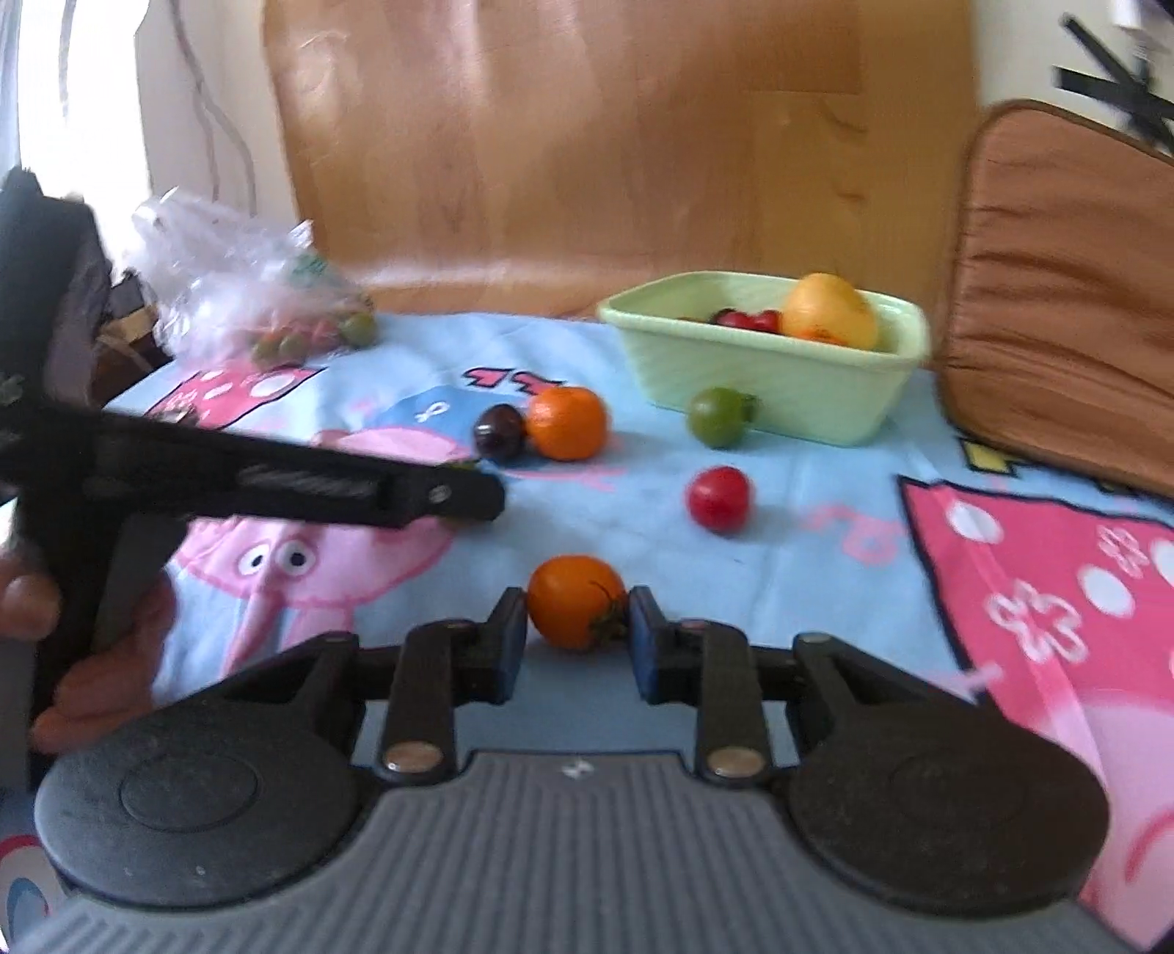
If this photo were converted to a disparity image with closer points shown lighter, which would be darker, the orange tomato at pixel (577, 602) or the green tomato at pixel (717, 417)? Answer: the green tomato
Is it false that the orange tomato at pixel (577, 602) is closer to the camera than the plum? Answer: no
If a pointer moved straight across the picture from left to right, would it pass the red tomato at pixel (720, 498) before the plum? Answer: no
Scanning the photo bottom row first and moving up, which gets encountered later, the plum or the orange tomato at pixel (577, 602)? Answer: the plum
